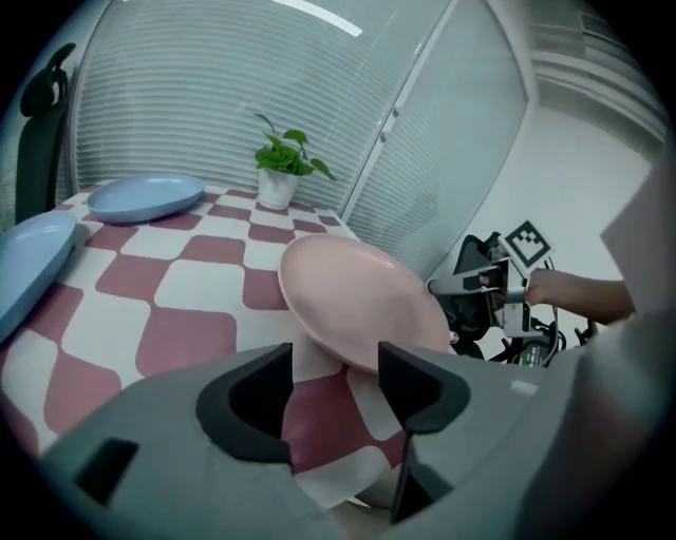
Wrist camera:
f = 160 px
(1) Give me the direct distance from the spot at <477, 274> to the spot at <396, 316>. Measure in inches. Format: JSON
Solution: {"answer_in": 5.2}
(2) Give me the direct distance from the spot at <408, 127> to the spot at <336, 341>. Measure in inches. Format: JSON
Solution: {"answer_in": 29.0}
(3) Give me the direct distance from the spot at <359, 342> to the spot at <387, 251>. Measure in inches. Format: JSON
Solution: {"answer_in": 30.7}
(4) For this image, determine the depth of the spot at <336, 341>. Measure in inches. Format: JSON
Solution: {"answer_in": 5.9}
